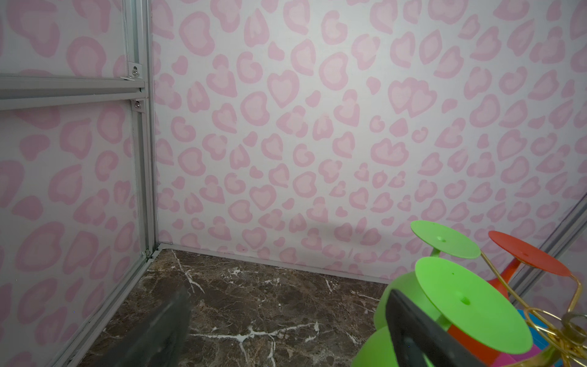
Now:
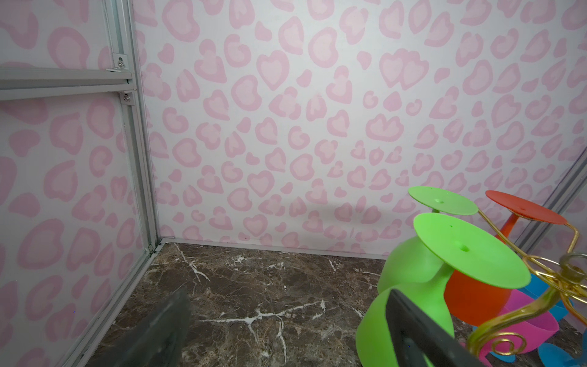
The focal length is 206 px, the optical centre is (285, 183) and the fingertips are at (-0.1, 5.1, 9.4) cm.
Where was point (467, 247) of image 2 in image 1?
[468, 300]
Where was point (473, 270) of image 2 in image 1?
[473, 329]
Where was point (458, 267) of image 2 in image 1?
[457, 323]
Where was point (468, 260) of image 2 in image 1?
[468, 315]
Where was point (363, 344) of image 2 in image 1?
out of view
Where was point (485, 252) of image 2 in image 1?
[488, 307]
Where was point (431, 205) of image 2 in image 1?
[432, 244]
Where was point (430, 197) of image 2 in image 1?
[432, 234]
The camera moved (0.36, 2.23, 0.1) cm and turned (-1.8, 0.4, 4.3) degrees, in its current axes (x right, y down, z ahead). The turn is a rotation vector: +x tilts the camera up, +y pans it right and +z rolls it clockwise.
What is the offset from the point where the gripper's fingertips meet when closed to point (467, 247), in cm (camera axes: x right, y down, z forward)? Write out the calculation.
Match in image 1: (468, 300)
Lens distortion: small, but non-square pixels can throw off triangulation
Estimated depth ≈ 16.8 cm
Right of the camera ≈ 14.9 cm
Down from the camera ≈ 4.9 cm
From the fingertips = (right, down, depth) - fingertips = (14.9, 4.9, 16.8) - (-0.1, 5.1, 9.4) = (15.0, -0.2, 7.4) cm
Between the fingers? no
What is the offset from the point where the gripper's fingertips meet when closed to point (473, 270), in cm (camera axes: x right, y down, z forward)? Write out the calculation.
Match in image 1: (473, 329)
Lens distortion: small, but non-square pixels can throw off triangulation
Estimated depth ≈ 14.2 cm
Right of the camera ≈ 13.1 cm
Down from the camera ≈ 5.6 cm
From the fingertips = (right, down, depth) - fingertips = (13.1, 5.6, 14.2) - (-0.1, 5.1, 9.4) = (13.2, 0.5, 4.8) cm
Between the fingers? no
